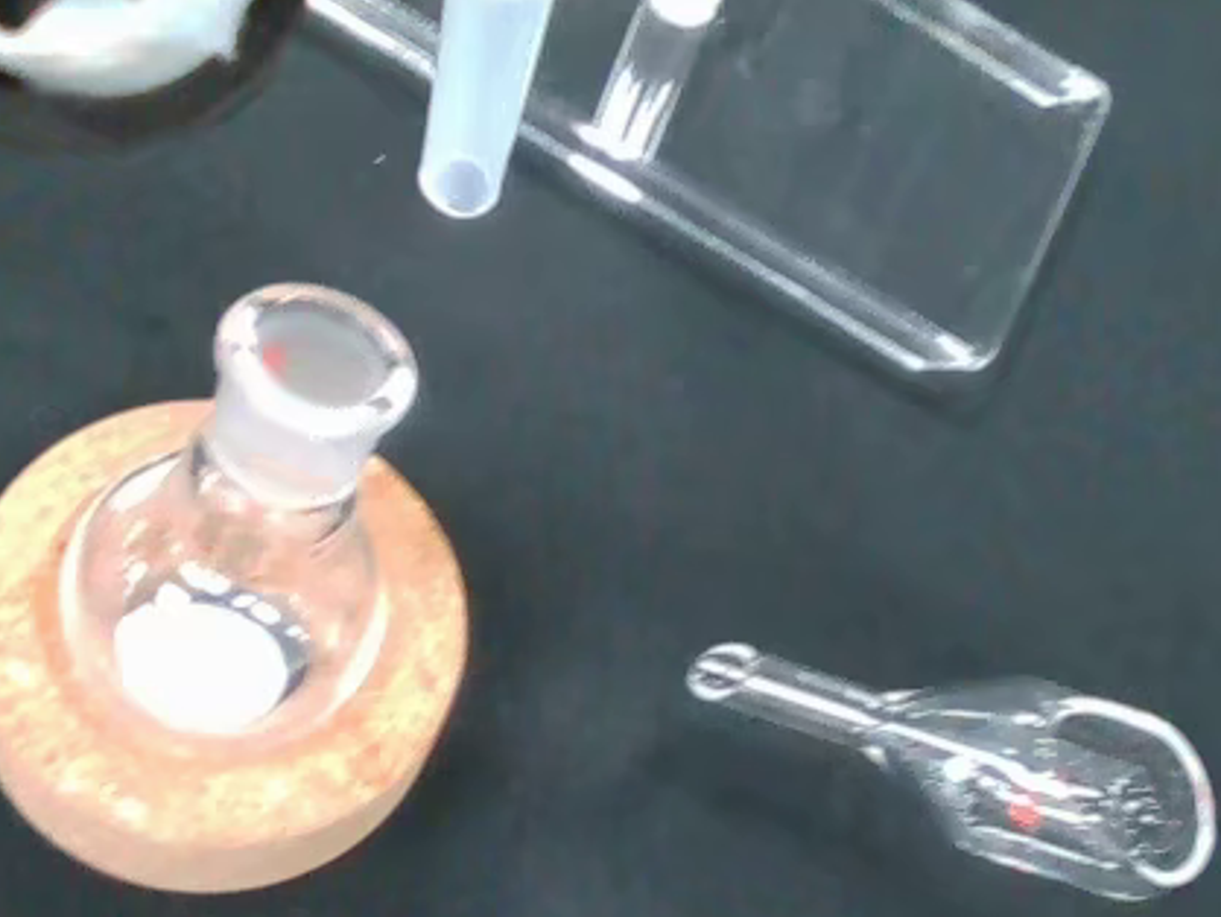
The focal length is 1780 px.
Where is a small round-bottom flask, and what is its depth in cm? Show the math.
Pixel: (220, 573)
Opposite edges: (100, 496), (363, 533)
Span in the image = √((363 - 100)² + (533 - 496)²) = 266 px
Real span ≈ 4.2 cm
Depth = focal length · real span / span in the image = 1780 · 4.2 / 266 = 28.1 cm
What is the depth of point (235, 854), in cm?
28.4
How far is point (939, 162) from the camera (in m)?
0.418
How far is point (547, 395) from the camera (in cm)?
35.9
